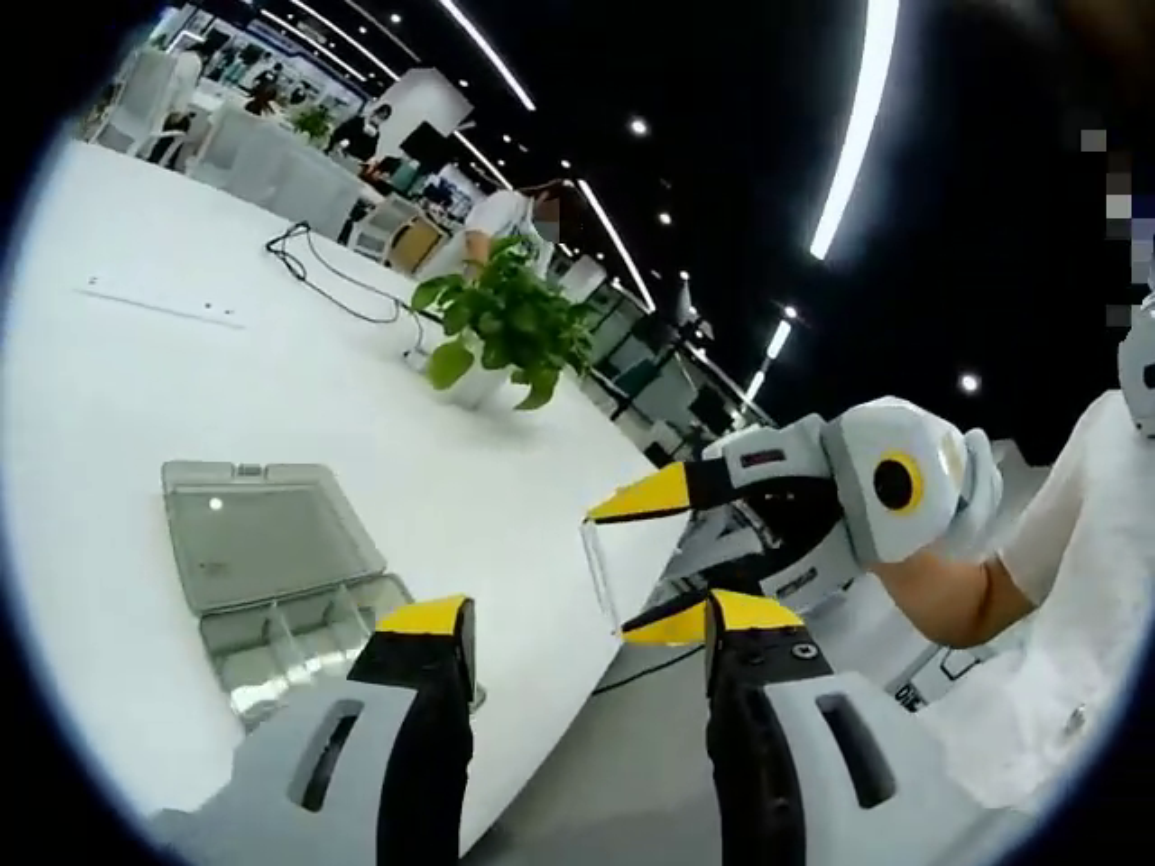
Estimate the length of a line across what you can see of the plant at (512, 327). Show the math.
Physical size: about 27.4 cm
Edge pixels: (426, 375), (564, 299)
Size in pixels = sqrt((564 - 426)^2 + (375 - 299)^2) = 158 px
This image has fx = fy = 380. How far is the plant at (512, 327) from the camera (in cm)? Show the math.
Distance from the camera = focal length * physical size / size in pixels = 380 * 27.4 / 158 = 65.9 cm
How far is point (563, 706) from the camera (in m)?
0.301
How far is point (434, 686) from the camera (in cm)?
6.2
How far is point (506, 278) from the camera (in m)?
0.632
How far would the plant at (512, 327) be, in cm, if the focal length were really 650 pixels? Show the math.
Distance from the camera = focal length * physical size / size in pixels = 650 * 27.4 / 158 = 112.7 cm
